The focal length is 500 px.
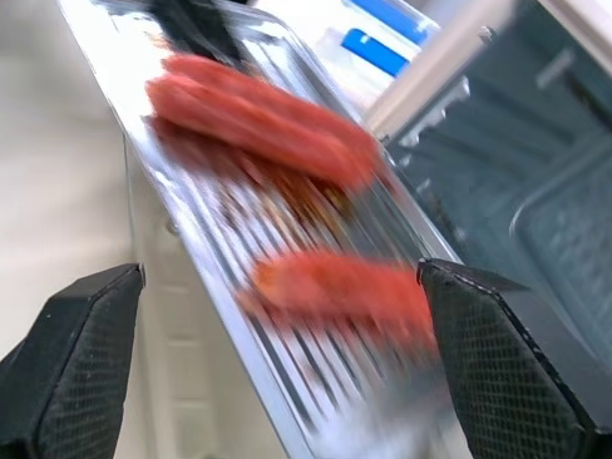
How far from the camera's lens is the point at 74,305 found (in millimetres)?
72

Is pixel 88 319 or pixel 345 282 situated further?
pixel 345 282

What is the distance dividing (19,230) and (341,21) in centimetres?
41.8

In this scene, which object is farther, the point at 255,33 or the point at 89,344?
the point at 255,33

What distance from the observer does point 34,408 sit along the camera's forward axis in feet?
0.181

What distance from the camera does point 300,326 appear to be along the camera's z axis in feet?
0.536

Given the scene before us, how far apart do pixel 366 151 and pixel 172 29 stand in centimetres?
10.4

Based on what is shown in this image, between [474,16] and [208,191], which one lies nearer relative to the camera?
[208,191]

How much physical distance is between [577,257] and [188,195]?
1.062 ft

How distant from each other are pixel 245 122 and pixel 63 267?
0.365 ft

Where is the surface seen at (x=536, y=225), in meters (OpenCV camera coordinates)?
(0.177, -0.003, 0.399)

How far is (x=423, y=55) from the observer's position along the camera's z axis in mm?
298

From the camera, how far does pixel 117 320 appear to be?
8.2cm

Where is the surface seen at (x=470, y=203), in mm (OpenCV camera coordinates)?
(129, -20, 401)

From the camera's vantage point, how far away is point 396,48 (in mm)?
534

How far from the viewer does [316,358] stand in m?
0.157

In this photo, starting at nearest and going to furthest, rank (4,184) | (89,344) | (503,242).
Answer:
(89,344)
(4,184)
(503,242)

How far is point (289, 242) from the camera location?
18.7cm

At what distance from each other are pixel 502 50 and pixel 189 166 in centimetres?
20.1

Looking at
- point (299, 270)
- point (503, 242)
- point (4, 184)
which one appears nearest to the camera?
point (299, 270)

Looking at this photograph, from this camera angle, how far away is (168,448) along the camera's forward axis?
19.1 cm

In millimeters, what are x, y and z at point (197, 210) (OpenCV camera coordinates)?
(-36, -6, 163)

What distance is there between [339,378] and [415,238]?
79mm
